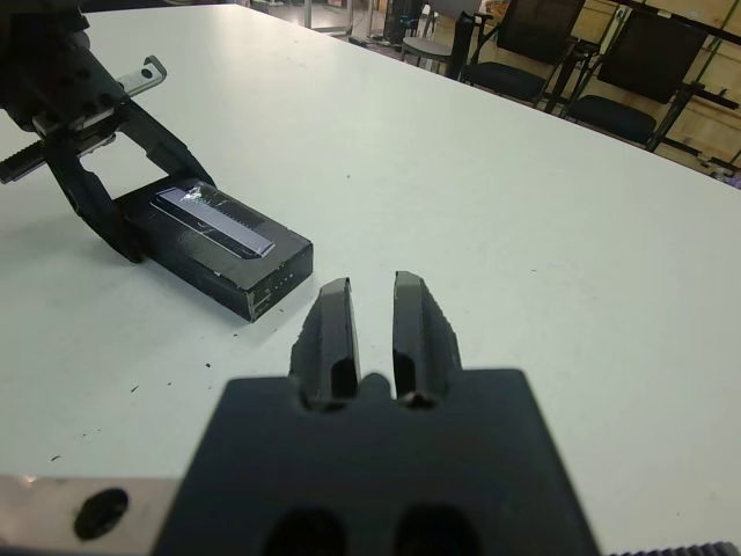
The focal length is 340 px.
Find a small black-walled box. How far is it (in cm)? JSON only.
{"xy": [225, 248], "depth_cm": 20.0}
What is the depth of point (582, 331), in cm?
23.3
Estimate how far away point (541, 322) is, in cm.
23.3
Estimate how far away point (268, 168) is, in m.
0.313
